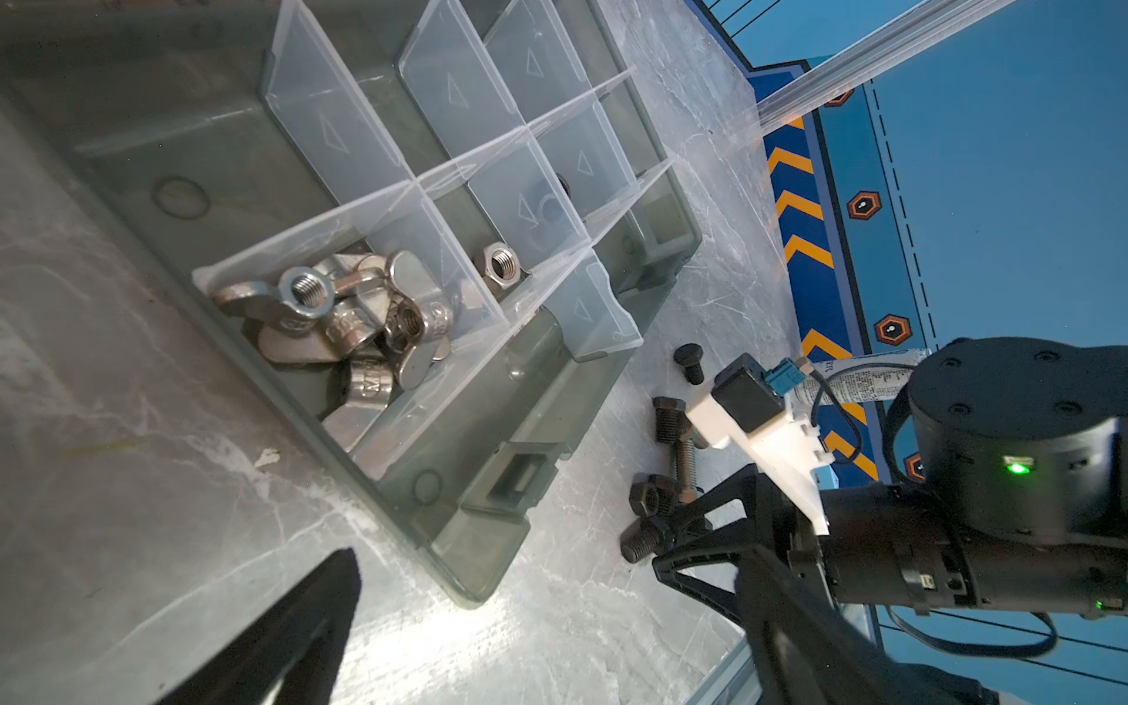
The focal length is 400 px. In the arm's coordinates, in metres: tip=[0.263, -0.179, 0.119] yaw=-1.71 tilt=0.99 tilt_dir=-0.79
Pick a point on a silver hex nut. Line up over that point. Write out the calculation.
Silver hex nut: at (499, 264)
Where the gripper would land: (376, 526)
Error right in the picture ≈ 0.048 m
Error up in the picture ≈ 0.125 m
Picture right, in the arm's axes = (cos(yaw), sin(yaw)) = (cos(-1.71), sin(-1.71)) = (-0.139, -0.990)
Picture up, in the arm's axes = (-sin(yaw), cos(yaw)) = (0.990, -0.139)
Move = error right × picture right + error up × picture up = 0.048 × (-0.139, -0.990) + 0.125 × (0.990, -0.139) = (0.117, -0.065) m
Target = tip + move = (0.263, -0.179) + (0.117, -0.065) = (0.380, -0.244) m
Length of the move = √(0.117² + (-0.065)²) = 0.134 m
Already lined up (within 0.02 m)? 0.134 ≥ 0.02, so no
